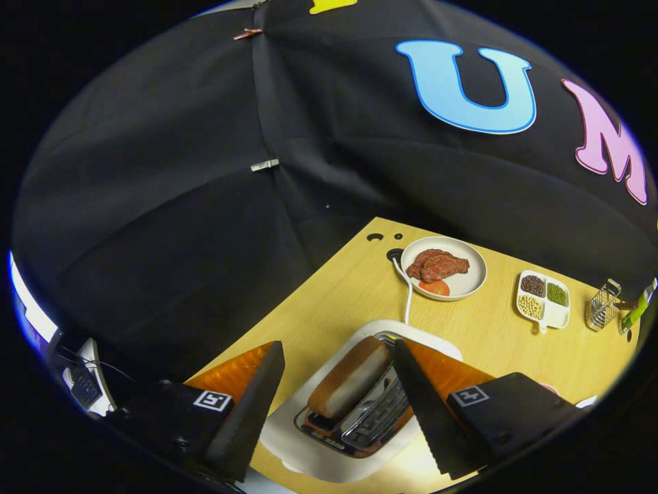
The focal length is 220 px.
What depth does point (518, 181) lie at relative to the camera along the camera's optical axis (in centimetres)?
37.2

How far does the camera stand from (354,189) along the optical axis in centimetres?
74.3

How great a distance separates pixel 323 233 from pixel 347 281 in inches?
18.18

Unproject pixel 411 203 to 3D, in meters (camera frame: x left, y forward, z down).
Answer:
(-0.248, 0.637, -0.154)

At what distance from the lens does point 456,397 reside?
2.27 inches

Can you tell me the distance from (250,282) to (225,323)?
215 millimetres

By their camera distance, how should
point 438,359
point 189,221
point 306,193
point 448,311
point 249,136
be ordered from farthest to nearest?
point 306,193
point 249,136
point 189,221
point 448,311
point 438,359

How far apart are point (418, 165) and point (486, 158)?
0.192m

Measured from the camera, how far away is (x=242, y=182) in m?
0.701

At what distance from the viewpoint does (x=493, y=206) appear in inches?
18.21

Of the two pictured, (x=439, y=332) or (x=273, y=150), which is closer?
(x=439, y=332)

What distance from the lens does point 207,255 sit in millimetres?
662

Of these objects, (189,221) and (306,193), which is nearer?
(189,221)

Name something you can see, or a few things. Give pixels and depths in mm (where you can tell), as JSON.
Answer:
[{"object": "wooden table", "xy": [499, 336], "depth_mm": 295}, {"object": "white cord", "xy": [407, 311]}, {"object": "tomato slice", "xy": [435, 287], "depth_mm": 427}, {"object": "round plate", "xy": [468, 281], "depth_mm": 422}, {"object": "wire holder", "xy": [602, 306]}, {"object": "white toaster", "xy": [334, 439]}]

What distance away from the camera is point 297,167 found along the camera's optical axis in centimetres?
77.8

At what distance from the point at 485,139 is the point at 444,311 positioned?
0.457 metres

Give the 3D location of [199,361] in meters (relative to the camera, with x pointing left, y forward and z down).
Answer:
(0.522, 0.669, 0.506)

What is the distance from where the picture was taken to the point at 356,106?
20.52 inches
